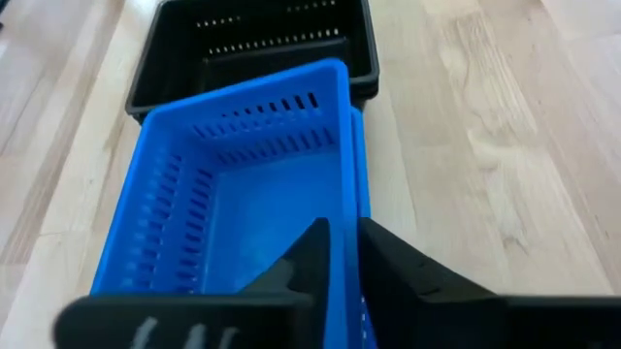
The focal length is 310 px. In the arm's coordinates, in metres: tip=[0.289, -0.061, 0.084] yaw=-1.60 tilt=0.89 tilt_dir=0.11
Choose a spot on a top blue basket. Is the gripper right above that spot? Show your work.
Top blue basket: pixel (228, 198)
Spot straight below the gripper: (355, 281)
Gap right in the picture: about -0.074 m
Gap up in the picture: about 0.047 m
Picture right, in the arm's axes = (cos(yaw), sin(yaw)) = (cos(-1.60), sin(-1.60)) = (-0.029, -1.000)
Picture up, in the arm's axes = (-sin(yaw), cos(yaw)) = (1.000, -0.029)
Move = gap right * picture right + gap up * picture up = -0.074 * (-0.029, -1.000) + 0.047 * (1.000, -0.029) = (0.049, 0.073) m
New position = tip + move = (0.289, -0.061) + (0.049, 0.073) = (0.338, 0.012) m
Distance to move = sqrt(0.049^2 + 0.073^2) = 0.088 m
Lined up (within 0.02 m)? 0.088 >= 0.02, so no
